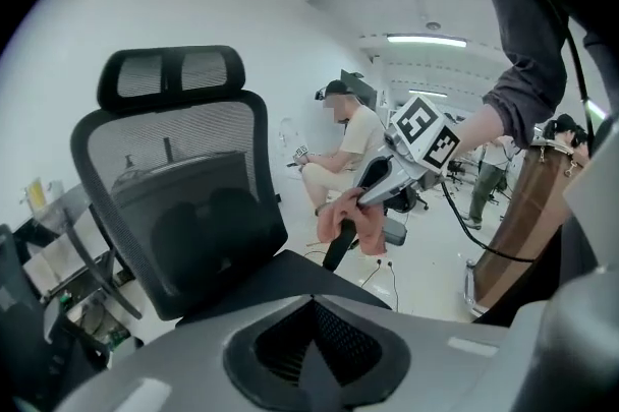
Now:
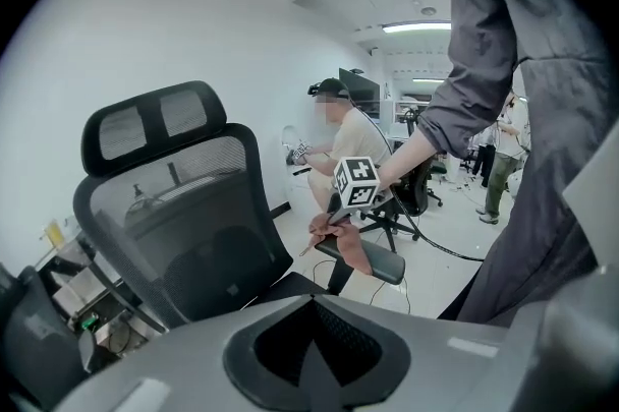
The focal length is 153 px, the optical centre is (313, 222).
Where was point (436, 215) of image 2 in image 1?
[422, 217]
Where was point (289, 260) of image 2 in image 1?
[285, 237]
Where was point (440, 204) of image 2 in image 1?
[426, 208]
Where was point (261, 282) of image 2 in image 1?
[255, 255]
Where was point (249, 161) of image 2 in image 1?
[257, 130]
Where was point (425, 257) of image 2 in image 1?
[411, 253]
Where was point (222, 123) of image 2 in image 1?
[239, 87]
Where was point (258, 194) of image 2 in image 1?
[262, 162]
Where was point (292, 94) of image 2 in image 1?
[293, 88]
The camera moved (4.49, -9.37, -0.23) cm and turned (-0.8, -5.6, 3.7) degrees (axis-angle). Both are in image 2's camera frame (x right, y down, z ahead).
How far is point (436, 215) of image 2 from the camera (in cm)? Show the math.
Same point in image 1: (422, 217)
Lens distortion: too large to triangulate
Estimated depth ≈ 155.3 cm
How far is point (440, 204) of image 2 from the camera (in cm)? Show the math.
Same point in image 1: (426, 208)
Lens distortion: too large to triangulate
Estimated depth ≈ 170.1 cm
